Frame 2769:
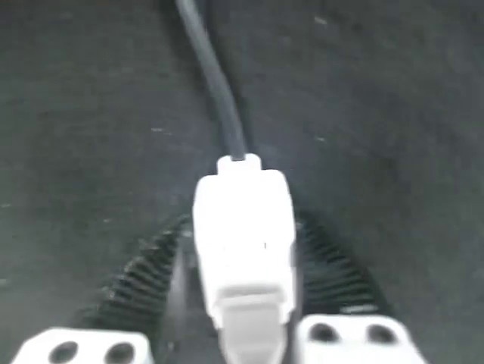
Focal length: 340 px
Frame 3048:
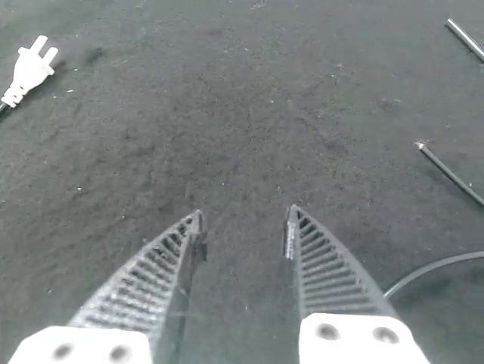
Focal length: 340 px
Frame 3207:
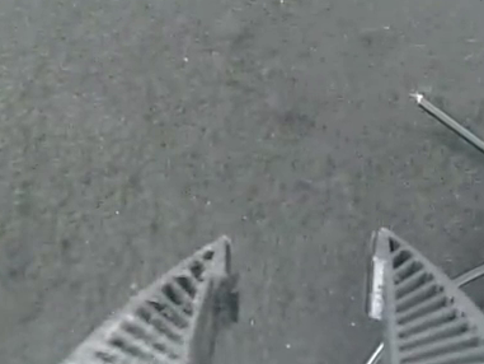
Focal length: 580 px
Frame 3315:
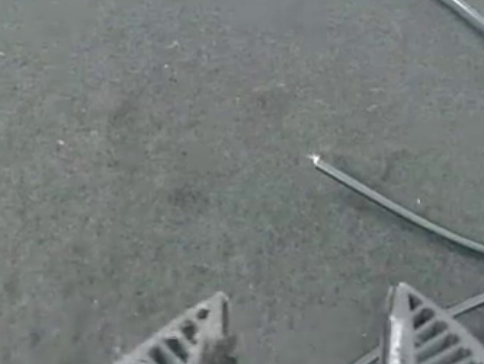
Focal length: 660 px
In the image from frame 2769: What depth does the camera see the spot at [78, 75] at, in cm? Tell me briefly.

Roughly 9.7 cm from the viewpoint.

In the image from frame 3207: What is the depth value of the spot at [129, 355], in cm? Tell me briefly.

I'd estimate 9.8 cm.

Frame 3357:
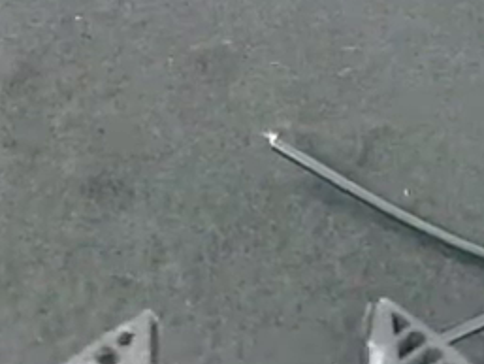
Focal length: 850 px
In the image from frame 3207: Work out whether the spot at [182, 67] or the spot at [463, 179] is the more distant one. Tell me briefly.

I'd go with the spot at [182, 67].

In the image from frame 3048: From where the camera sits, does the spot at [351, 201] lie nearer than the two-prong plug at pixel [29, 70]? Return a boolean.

True

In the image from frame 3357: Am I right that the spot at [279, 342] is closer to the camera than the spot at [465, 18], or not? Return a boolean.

True

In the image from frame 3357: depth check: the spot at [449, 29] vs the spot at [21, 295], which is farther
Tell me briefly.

That would be the spot at [449, 29].

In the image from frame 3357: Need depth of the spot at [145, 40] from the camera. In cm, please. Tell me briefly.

I'd say 24.2 cm.

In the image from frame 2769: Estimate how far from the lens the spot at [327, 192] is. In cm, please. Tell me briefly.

That's 11.6 cm.

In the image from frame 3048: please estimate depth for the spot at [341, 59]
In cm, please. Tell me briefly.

Maybe 23.9 cm.

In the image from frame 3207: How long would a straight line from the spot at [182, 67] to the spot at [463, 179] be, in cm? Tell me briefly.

approx 11.3 cm

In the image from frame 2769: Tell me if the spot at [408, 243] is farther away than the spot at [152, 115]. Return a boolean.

True

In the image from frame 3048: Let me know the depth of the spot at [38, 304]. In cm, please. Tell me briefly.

The depth is 17.0 cm.

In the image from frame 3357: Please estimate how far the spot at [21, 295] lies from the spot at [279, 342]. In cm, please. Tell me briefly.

I'd say 6.3 cm.

